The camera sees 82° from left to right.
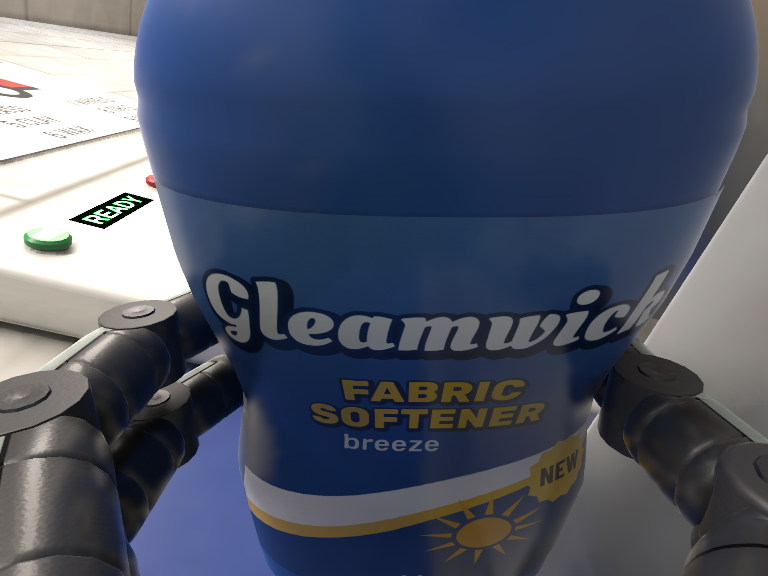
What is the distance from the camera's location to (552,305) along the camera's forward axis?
78 millimetres

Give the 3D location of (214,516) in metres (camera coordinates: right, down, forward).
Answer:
(-0.125, 0.168, 0.325)

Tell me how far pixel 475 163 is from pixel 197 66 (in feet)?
0.14

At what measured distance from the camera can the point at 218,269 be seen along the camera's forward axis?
79 mm

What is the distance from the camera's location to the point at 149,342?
92 millimetres

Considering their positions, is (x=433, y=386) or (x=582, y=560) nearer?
(x=433, y=386)

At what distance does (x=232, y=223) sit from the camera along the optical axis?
7.2 cm

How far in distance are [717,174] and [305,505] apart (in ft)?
0.39

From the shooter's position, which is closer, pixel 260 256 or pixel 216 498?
pixel 260 256

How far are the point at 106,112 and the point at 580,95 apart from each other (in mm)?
1500

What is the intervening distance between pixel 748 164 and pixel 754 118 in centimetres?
3.6

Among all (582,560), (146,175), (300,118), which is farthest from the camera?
(146,175)

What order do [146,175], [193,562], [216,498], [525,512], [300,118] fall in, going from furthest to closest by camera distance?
[146,175], [216,498], [193,562], [525,512], [300,118]

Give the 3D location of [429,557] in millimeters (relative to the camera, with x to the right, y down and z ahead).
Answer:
(13, 78, 128)

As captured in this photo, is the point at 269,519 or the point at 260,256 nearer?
the point at 260,256

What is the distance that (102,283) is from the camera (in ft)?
1.38

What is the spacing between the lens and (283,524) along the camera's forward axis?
0.13 metres

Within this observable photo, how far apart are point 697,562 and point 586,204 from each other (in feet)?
0.17

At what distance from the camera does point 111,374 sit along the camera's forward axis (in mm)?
80

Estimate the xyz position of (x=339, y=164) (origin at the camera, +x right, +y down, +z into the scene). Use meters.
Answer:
(-0.006, -0.018, 0.063)

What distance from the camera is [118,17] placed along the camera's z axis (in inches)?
135.63

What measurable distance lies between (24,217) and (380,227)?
75.8 centimetres

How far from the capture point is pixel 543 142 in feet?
0.20
